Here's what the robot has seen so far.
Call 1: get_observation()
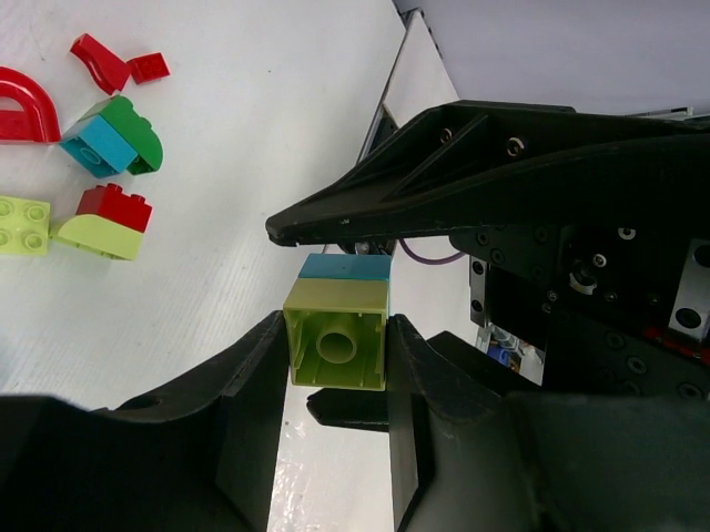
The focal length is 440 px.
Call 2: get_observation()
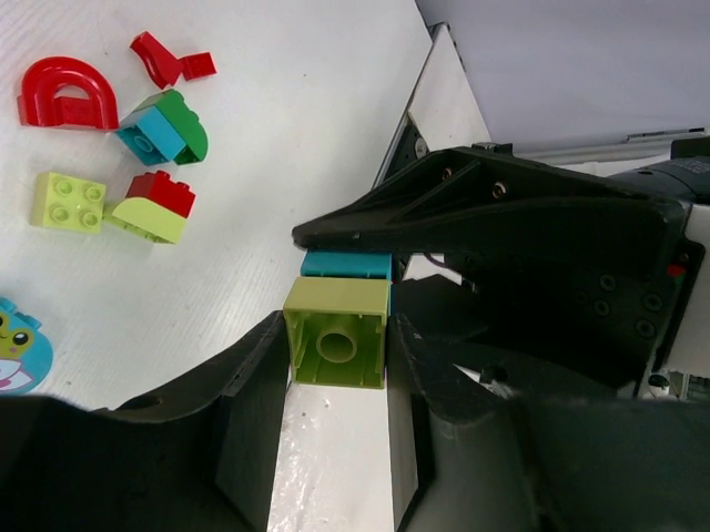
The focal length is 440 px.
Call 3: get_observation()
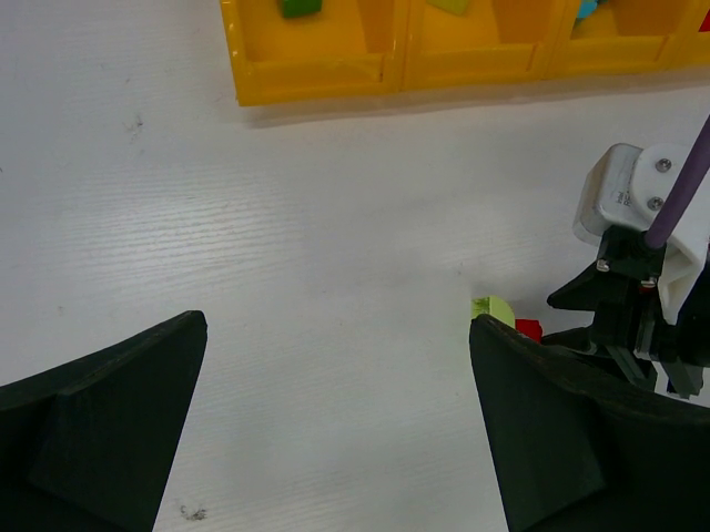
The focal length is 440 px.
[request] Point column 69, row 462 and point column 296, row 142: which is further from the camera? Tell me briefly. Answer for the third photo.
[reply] Looks like point column 296, row 142.
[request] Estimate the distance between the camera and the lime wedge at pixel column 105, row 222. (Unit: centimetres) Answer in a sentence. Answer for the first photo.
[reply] The camera is 26.2 centimetres from the lime wedge at pixel column 105, row 222.
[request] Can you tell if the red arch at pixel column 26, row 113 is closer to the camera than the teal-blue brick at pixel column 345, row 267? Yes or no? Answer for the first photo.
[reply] No.
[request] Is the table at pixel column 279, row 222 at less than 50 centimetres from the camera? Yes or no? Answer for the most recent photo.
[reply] Yes.
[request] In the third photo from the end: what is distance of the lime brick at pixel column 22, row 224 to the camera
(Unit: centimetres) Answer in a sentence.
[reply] It's 23.7 centimetres away.
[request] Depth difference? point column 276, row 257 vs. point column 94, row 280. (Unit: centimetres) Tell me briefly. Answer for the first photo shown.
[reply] Something like 13.6 centimetres.
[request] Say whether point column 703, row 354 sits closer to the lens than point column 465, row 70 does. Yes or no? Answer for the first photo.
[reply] Yes.
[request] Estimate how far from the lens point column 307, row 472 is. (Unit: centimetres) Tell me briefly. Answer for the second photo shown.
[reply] Somewhere near 46.8 centimetres.
